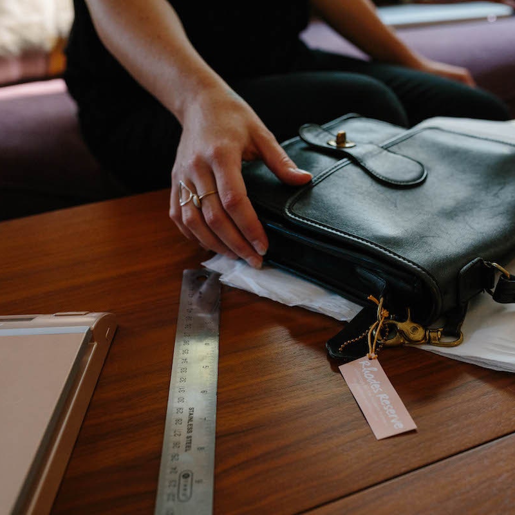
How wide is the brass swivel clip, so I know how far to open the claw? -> Roughly 24 millimetres.
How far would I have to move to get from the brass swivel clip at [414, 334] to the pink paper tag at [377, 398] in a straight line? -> Roughly 52 millimetres.
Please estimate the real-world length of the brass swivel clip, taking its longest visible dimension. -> Roughly 50 millimetres.
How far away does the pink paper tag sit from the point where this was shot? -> Roughly 429 millimetres.
